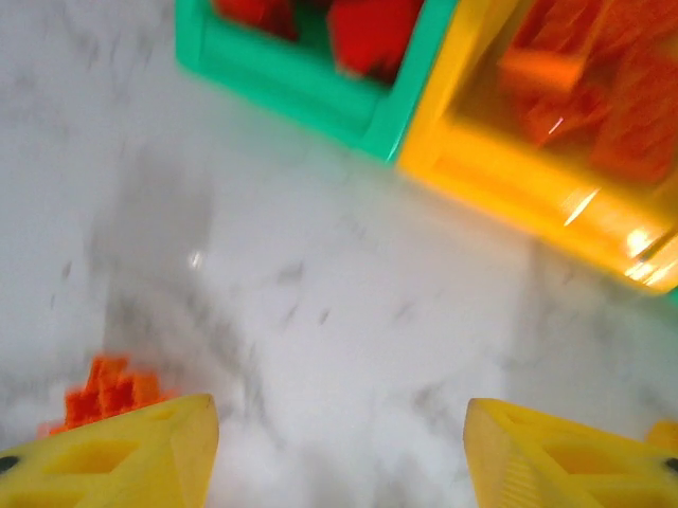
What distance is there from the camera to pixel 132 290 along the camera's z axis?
0.682 ft

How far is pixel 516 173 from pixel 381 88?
6.4cm

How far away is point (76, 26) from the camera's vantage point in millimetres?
251

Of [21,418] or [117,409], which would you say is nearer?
[117,409]

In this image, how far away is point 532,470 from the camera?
63 millimetres

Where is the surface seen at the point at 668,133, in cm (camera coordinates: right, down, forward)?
(15.4, -5.8, 19.3)

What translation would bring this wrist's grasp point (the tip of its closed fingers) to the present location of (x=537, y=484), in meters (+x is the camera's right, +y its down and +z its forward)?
(0.029, -0.002, -0.032)

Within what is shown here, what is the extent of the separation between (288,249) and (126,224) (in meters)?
0.09

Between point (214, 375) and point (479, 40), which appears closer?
point (479, 40)

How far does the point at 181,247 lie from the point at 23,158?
0.11 meters

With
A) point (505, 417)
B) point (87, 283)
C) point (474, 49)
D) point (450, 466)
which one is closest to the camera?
point (505, 417)

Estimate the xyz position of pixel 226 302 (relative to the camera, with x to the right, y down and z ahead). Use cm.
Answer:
(-5.5, 2.2, 20.3)

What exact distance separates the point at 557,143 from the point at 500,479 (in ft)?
0.59

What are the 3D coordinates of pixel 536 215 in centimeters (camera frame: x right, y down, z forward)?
(8.0, -1.7, 16.8)

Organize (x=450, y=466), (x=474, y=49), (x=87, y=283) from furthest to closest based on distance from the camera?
(x=87, y=283) → (x=450, y=466) → (x=474, y=49)

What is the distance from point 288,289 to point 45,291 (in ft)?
0.41

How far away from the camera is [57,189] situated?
0.22m

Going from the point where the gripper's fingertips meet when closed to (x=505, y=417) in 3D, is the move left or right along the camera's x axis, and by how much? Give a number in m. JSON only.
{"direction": "right", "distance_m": 0.031}

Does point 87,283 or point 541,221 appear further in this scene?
point 87,283

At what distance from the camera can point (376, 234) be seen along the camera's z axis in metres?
0.21

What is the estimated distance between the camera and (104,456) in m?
0.07

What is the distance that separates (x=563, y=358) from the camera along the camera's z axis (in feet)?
0.61

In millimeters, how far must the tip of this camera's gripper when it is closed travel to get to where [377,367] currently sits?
101

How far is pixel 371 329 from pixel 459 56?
0.12 meters

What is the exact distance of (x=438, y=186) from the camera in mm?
179

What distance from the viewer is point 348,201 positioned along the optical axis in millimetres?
212

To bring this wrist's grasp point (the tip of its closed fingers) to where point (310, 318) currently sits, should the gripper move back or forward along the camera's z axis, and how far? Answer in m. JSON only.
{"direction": "forward", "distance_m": 0.106}
